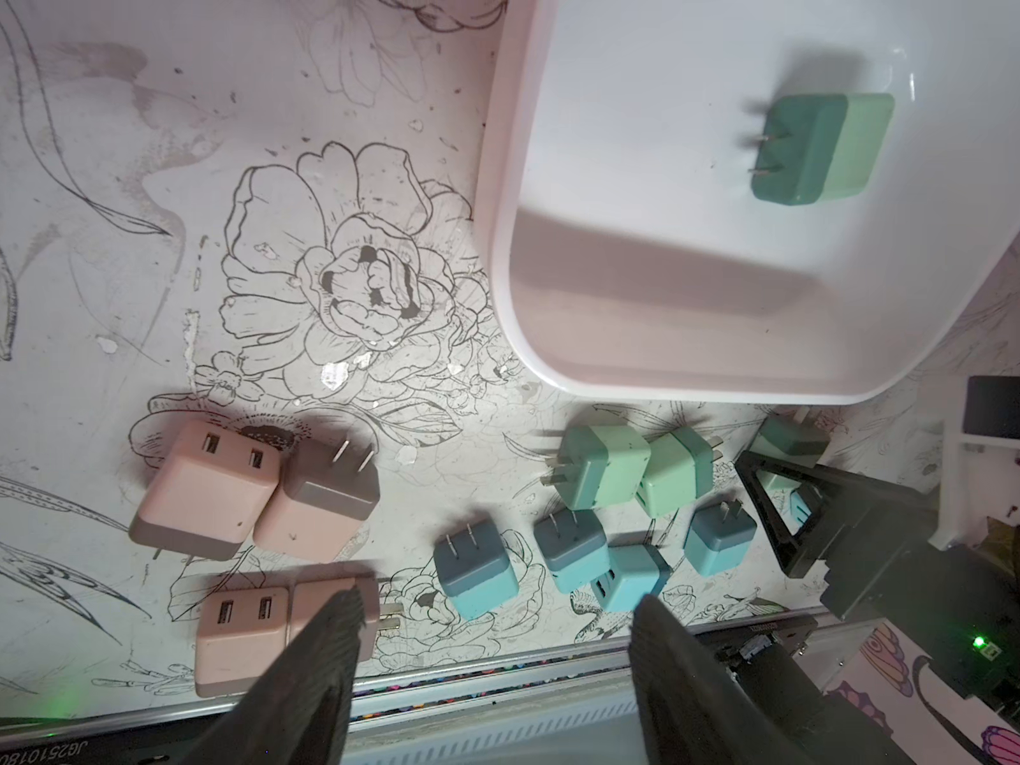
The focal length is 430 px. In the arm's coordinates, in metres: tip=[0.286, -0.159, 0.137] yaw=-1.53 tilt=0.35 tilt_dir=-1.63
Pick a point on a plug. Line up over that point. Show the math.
Plug: at (215, 482)
Going straight down, the gripper lands at: (407, 359)
Error right in the image ≈ -0.081 m
Error up in the image ≈ -0.026 m
Image right, in the arm's axes = (cos(yaw), sin(yaw)) = (cos(-1.53), sin(-1.53)) = (0.041, -0.999)
Image up, in the arm's axes = (-sin(yaw), cos(yaw)) = (0.999, 0.041)
Move = error right * image right + error up * image up = -0.081 * (0.041, -0.999) + (-0.026) * (0.999, 0.041) = (-0.029, 0.080) m
New position = tip + move = (0.286, -0.159) + (-0.029, 0.080) = (0.257, -0.079) m
Distance to move = sqrt((-0.029)^2 + 0.080^2) = 0.085 m
Lined up before the move (within 0.02 m)? 0.085 >= 0.02, so no
